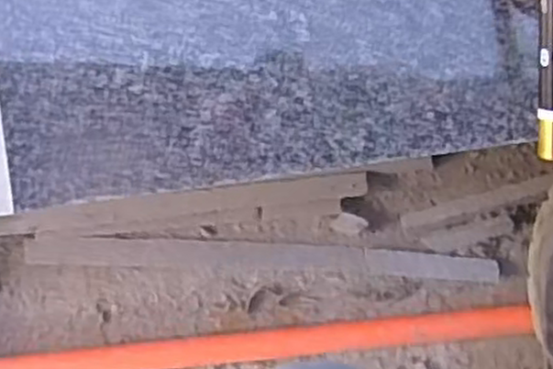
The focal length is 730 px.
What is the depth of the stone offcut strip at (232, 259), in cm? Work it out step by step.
Opposite edges: (25, 247), (499, 268)
True size ~ 35.1 cm
Apparent size = sqrt((499 - 25)**2 + (268 - 247)**2) = 474 px
Distance from the camera = focal length * true size / apparent size = 730 * 35.1 / 474 = 54.1 cm
